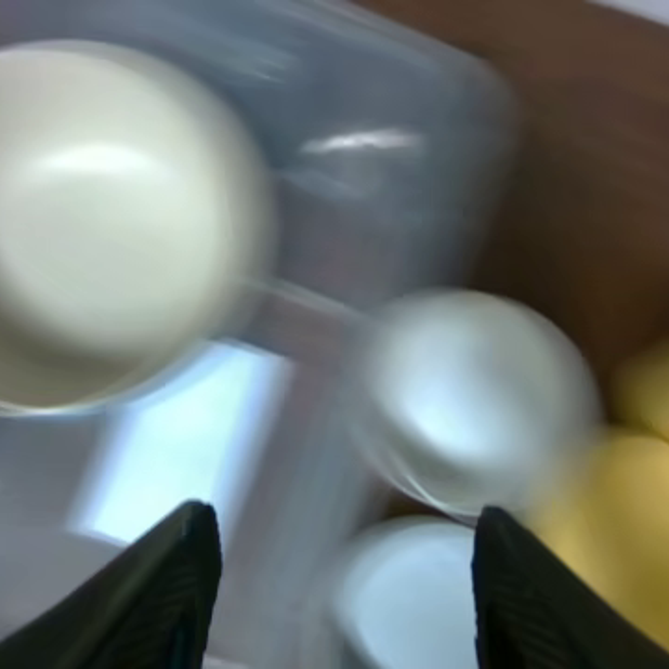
How much does the wrist need to advance for the fingertips to be even with the white bowl @ (x=43, y=210)? Round it.
25 centimetres.
Say whether the white bowl @ (x=43, y=210) is left of the gripper. Yes or no?
Yes.
